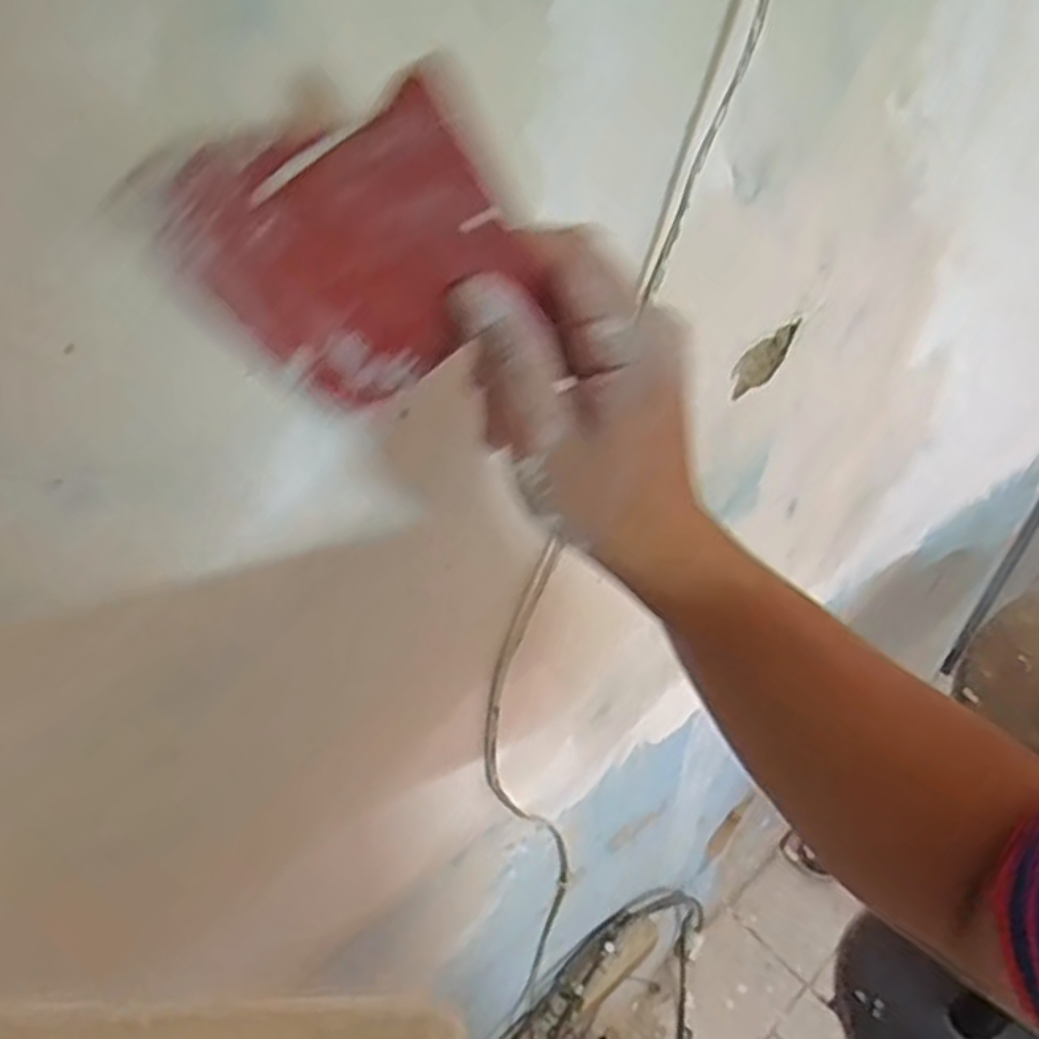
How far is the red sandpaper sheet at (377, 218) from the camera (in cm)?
30.3
